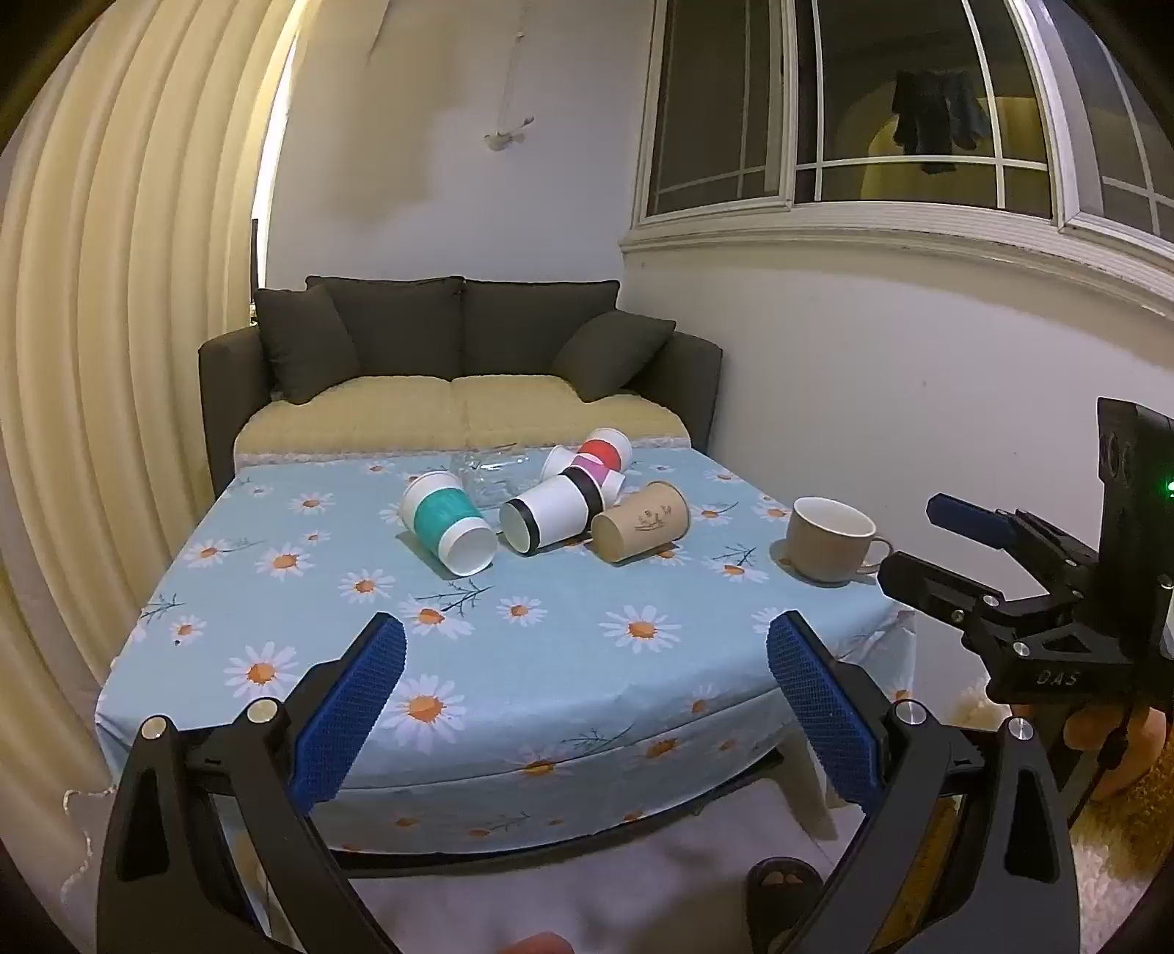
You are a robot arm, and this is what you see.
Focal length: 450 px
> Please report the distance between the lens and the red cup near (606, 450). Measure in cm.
61.3cm
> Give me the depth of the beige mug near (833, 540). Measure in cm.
41.5cm
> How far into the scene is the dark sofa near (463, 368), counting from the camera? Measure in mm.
1462mm
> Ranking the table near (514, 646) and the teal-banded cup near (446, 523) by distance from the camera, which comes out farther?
the teal-banded cup
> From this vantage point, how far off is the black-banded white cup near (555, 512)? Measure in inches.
17.7in
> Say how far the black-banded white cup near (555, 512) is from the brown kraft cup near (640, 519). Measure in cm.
8.6cm
